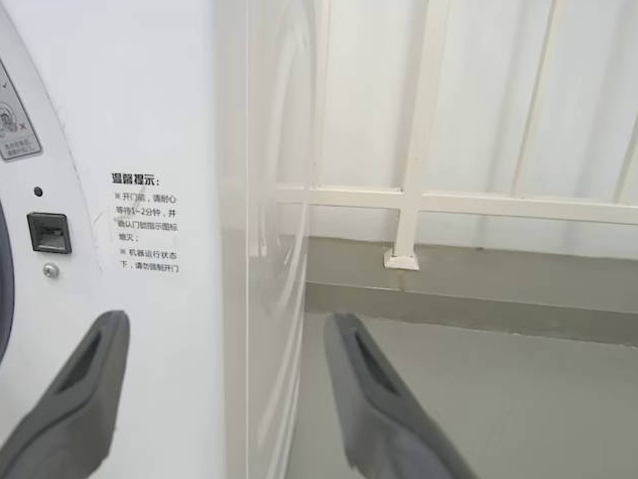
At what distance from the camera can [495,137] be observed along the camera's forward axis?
113.9 cm

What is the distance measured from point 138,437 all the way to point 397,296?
0.866 m

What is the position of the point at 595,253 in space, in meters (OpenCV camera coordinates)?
(0.605, 0.036, 1.255)

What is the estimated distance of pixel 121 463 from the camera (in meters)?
0.264

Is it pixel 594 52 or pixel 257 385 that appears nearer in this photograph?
pixel 257 385

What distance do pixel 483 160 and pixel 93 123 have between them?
106.0 centimetres

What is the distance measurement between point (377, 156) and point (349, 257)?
238 mm

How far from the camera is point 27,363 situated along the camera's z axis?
10.52 inches

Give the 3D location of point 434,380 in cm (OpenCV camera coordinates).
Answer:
(19.9, 25.0, 91.6)

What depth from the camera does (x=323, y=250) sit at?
1235 mm

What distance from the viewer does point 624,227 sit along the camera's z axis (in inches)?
48.31

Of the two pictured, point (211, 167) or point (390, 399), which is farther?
point (211, 167)

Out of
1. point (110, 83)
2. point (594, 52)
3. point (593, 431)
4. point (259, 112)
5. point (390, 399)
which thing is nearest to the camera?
point (390, 399)

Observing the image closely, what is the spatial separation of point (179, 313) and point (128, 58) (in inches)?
4.39

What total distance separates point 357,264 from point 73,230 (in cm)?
97.4

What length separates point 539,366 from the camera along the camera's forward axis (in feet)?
3.230

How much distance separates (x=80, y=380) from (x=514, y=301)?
1.080m

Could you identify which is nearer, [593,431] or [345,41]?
[593,431]

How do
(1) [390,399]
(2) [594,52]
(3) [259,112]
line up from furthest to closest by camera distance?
(2) [594,52]
(3) [259,112]
(1) [390,399]

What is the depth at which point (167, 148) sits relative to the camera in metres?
0.197

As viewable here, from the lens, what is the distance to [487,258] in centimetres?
124.5

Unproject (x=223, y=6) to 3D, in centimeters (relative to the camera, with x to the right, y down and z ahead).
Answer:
(-3.6, -8.7, 18.7)

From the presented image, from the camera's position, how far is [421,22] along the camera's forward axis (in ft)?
3.457
